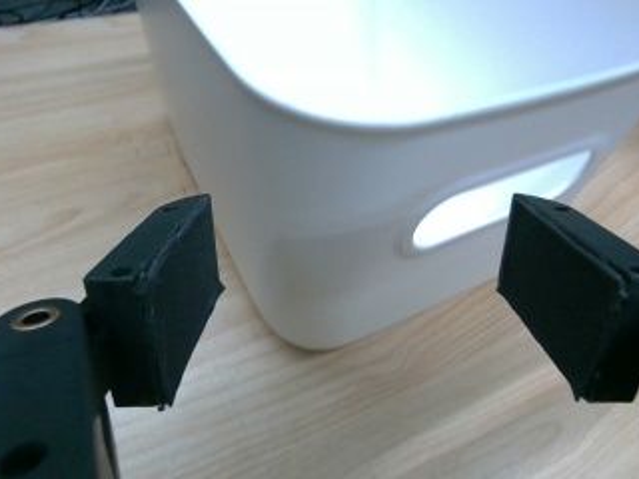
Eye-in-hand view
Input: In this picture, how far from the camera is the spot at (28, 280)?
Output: 0.237 meters
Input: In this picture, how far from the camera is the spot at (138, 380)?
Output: 0.077 meters
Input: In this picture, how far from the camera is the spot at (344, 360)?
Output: 0.224 meters
